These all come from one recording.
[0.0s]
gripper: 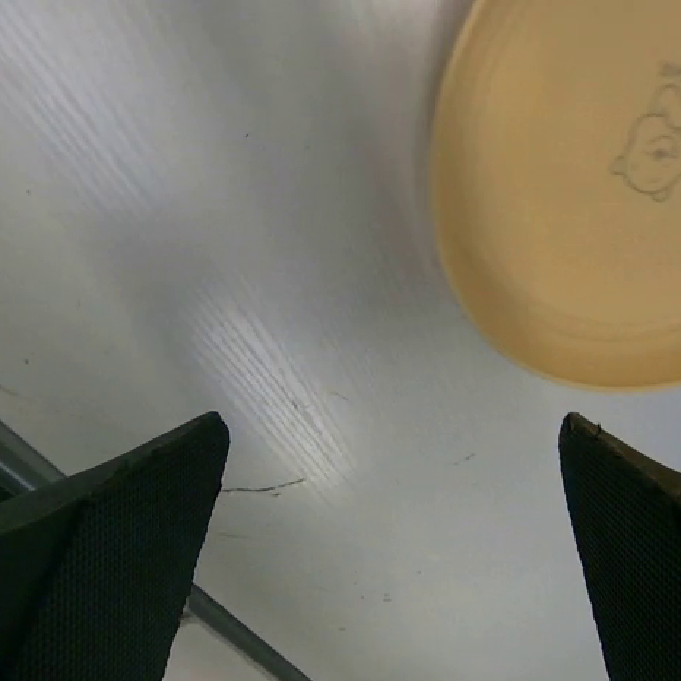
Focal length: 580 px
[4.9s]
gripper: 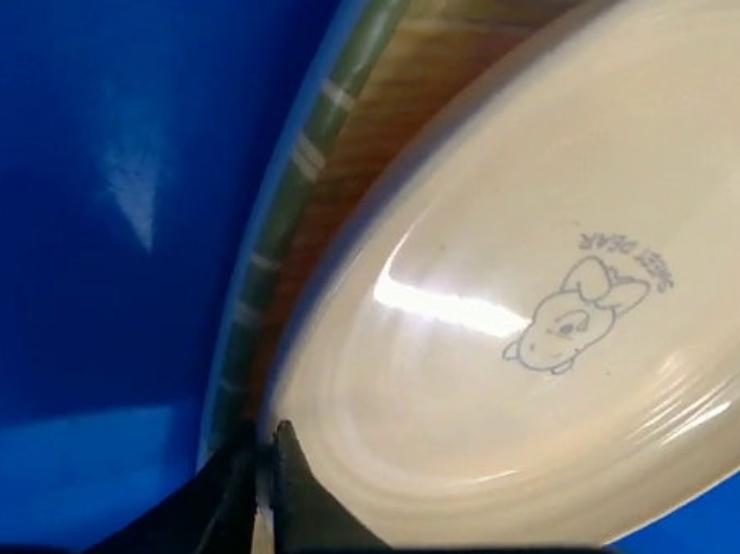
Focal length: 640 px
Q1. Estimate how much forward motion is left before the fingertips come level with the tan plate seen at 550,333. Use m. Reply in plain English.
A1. Something like 0.027 m.

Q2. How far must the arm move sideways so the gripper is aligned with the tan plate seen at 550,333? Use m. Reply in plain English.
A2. Roughly 0.073 m to the right for the tan plate seen at 550,333.

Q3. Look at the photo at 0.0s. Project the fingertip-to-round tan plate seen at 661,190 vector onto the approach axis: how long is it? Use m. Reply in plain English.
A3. Close to 0.114 m.

